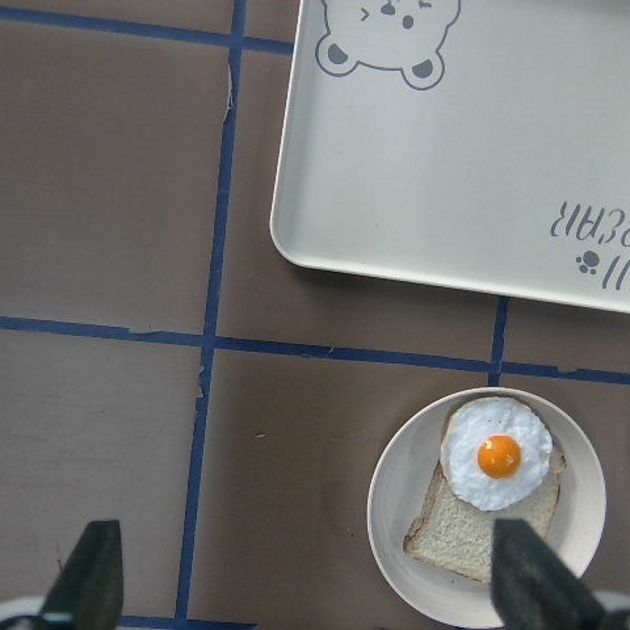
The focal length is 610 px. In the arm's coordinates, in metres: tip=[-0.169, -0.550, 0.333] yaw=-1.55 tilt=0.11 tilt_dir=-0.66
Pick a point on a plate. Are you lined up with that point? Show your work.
Plate: pixel (456, 600)
Going straight down, the gripper lands at: (243, 378)
Offset right in the picture: about 0.174 m
Offset up in the picture: about -0.191 m
Picture right, in the arm's axes = (cos(yaw), sin(yaw)) = (cos(-1.55), sin(-1.55)) = (0.021, -1.000)
Picture up, in the arm's axes = (-sin(yaw), cos(yaw)) = (1.000, 0.021)
Move = offset right * picture right + offset up * picture up = 0.174 * (0.021, -1.000) + (-0.191) * (1.000, 0.021) = (-0.187, -0.178) m
New position = tip + move = (-0.169, -0.550) + (-0.187, -0.178) = (-0.356, -0.728) m
Distance to move = sqrt((-0.187)^2 + (-0.178)^2) = 0.258 m
Lined up (within 0.02 m)? 0.258 >= 0.02, so no
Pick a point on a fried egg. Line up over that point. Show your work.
Fried egg: pixel (496, 445)
Going straight down, the gripper lands at: (243, 378)
Offset right in the picture: about 0.197 m
Offset up in the picture: about -0.054 m
Picture right, in the arm's axes = (cos(yaw), sin(yaw)) = (cos(-1.55), sin(-1.55)) = (0.021, -1.000)
Picture up, in the arm's axes = (-sin(yaw), cos(yaw)) = (1.000, 0.021)
Move = offset right * picture right + offset up * picture up = 0.197 * (0.021, -1.000) + (-0.054) * (1.000, 0.021) = (-0.050, -0.198) m
New position = tip + move = (-0.169, -0.550) + (-0.050, -0.198) = (-0.219, -0.748) m
Distance to move = sqrt((-0.050)^2 + (-0.198)^2) = 0.204 m
Lined up before moving (within 0.02 m)? 0.204 >= 0.02, so no
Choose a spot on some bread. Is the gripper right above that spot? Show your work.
Bread: pixel (450, 537)
Going straight down, the gripper lands at: (243, 378)
Offset right in the picture: about 0.166 m
Offset up in the picture: about -0.132 m
Picture right, in the arm's axes = (cos(yaw), sin(yaw)) = (cos(-1.55), sin(-1.55)) = (0.021, -1.000)
Picture up, in the arm's axes = (-sin(yaw), cos(yaw)) = (1.000, 0.021)
Move = offset right * picture right + offset up * picture up = 0.166 * (0.021, -1.000) + (-0.132) * (1.000, 0.021) = (-0.129, -0.169) m
New position = tip + move = (-0.169, -0.550) + (-0.129, -0.169) = (-0.298, -0.719) m
Distance to move = sqrt((-0.129)^2 + (-0.169)^2) = 0.213 m
Lined up (within 0.02 m)? 0.213 >= 0.02, so no
